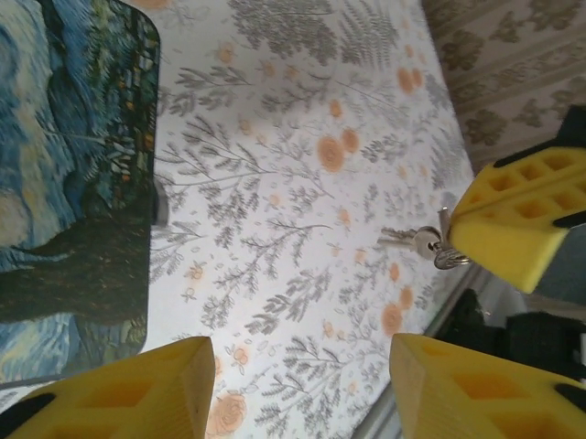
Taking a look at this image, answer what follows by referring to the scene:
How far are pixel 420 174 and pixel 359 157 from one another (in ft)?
0.45

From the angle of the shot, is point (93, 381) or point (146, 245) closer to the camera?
point (93, 381)

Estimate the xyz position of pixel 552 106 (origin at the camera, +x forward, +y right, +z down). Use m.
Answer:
(0.560, 0.407, -0.180)

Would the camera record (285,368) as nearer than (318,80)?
Yes

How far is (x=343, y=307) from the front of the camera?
14.19 inches

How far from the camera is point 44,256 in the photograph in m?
0.14

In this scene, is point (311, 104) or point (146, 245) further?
point (311, 104)

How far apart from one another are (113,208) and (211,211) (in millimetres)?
117

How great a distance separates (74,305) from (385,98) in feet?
1.40

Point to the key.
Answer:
(400, 239)

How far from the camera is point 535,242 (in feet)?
0.43

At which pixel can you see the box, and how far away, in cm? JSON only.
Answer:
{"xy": [73, 184], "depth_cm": 14.9}

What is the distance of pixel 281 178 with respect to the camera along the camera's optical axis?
0.33 meters

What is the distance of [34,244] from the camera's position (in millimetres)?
137

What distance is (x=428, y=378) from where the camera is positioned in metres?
0.07

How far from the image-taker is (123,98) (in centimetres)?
16.7

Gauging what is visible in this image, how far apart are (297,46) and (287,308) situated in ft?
0.86

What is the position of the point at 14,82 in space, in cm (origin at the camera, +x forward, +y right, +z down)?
(13.9, -11.1, -5.4)

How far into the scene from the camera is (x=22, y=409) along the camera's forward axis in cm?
6.0
